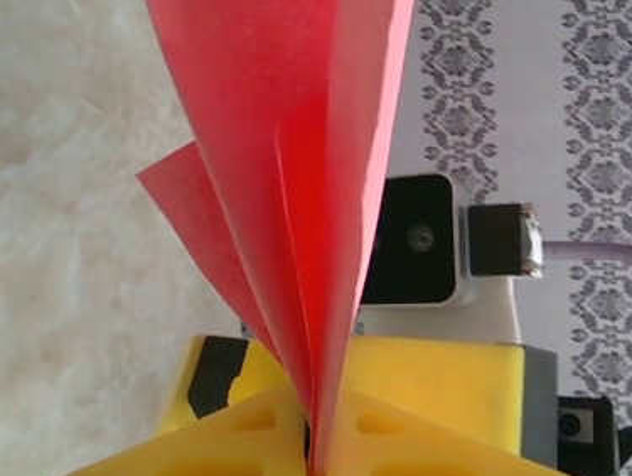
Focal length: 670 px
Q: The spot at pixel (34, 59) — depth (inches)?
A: About 14.1 inches.
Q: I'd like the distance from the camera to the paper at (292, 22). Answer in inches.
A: About 3.2 inches.
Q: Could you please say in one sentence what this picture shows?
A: A yellow gripper is seen close up with a folded pink-red sheet between its fingers, above a yellow object and a black-faced device with a cable.
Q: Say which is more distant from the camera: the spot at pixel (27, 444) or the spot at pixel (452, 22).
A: The spot at pixel (452, 22).
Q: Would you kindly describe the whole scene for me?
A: A folded pink-red sheet rises from between two yellow gripper fingers in the foreground. Behind it are a yellow object with dark parts and a black-faced device with a light rim, with a cable plugged in at its right. The background is a mottled beige surface on the left and a pale surface with dark ornamental patterns on the right.
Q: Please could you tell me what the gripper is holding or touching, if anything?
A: A folded pink-red sheet
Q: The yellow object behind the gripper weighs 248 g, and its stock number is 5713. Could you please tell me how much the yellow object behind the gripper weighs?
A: It weighs 248 g.
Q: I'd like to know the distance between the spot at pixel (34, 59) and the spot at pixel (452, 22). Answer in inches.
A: About 16.5 inches.
